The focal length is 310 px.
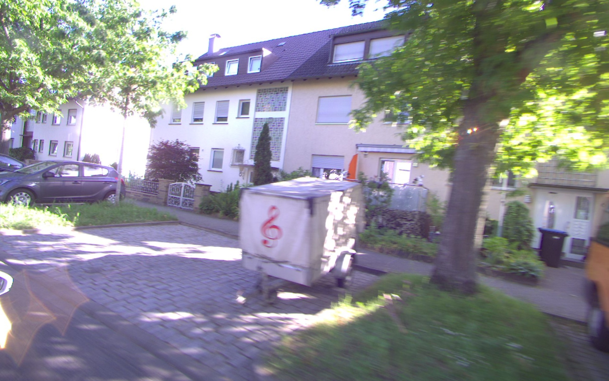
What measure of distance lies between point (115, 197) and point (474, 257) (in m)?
9.51

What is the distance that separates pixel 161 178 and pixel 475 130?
13986 mm

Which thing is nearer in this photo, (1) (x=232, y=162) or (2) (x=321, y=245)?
(2) (x=321, y=245)

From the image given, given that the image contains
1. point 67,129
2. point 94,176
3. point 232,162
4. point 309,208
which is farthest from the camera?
point 67,129

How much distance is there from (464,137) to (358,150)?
31.3 feet

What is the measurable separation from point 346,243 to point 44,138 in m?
37.0

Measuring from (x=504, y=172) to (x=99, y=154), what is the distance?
3161 cm

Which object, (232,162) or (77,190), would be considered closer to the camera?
(77,190)

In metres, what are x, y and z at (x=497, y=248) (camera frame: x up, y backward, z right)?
(-1.13, -7.39, 4.53)

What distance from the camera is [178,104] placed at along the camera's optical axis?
9.37 metres

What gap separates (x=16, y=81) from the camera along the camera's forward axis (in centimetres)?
1445

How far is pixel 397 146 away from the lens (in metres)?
13.1

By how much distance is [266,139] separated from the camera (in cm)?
1438

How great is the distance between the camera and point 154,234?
7.75 m

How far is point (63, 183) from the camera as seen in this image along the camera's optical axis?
9.63 m

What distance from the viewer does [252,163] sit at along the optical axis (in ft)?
56.9

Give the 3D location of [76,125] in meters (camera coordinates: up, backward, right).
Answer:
(6.20, -27.58, -20.17)

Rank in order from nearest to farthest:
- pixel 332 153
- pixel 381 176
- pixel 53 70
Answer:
pixel 53 70 → pixel 381 176 → pixel 332 153

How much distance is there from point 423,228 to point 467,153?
27.1 ft

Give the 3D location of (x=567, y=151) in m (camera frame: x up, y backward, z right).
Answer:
(0.73, -5.02, 4.19)

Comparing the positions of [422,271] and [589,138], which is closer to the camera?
[589,138]

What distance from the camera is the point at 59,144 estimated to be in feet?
95.1

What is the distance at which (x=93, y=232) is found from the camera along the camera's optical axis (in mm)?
7038
